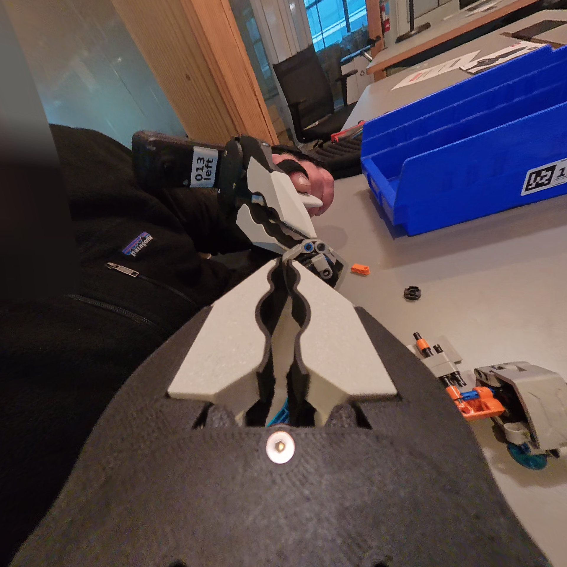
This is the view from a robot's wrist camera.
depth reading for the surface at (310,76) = 210 cm.
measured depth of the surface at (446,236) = 29 cm.
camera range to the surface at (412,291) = 24 cm.
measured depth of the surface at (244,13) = 334 cm.
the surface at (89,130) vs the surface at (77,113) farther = The surface at (77,113).
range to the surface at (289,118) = 358 cm.
